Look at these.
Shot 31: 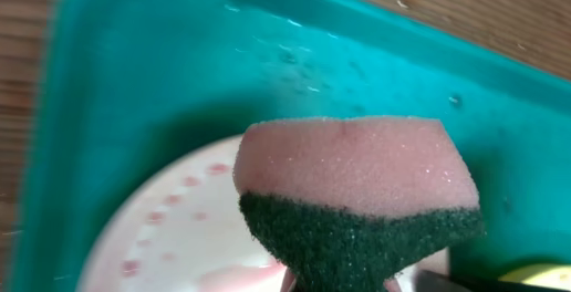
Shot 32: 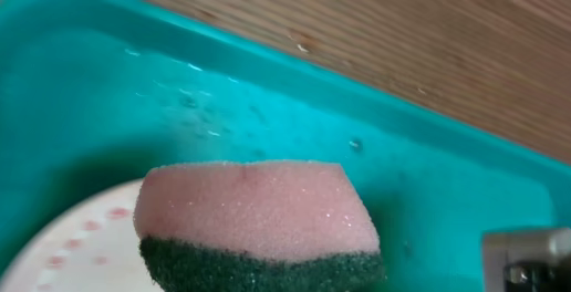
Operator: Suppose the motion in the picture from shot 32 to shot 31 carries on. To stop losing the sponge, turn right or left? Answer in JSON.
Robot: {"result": "right"}
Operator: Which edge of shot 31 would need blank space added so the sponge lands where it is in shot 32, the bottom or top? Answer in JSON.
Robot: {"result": "top"}
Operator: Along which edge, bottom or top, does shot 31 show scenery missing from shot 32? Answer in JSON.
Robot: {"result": "bottom"}
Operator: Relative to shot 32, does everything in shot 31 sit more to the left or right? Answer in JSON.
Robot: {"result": "right"}
